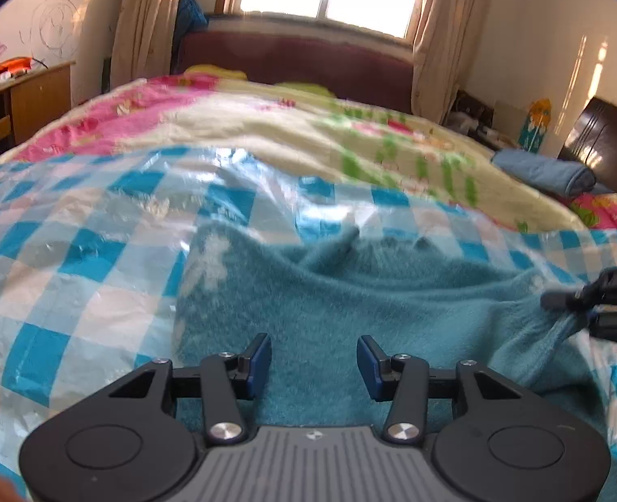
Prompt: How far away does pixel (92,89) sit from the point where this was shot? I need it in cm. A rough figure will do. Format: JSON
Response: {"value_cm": 144}

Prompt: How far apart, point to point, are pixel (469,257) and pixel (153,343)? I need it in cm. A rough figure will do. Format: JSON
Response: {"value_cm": 36}

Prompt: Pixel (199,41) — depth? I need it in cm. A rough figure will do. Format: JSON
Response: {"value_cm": 156}

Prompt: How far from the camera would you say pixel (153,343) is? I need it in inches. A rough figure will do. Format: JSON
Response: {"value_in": 7}

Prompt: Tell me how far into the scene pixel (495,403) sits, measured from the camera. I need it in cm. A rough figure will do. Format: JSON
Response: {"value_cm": 6}

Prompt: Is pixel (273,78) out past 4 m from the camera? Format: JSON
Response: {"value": false}

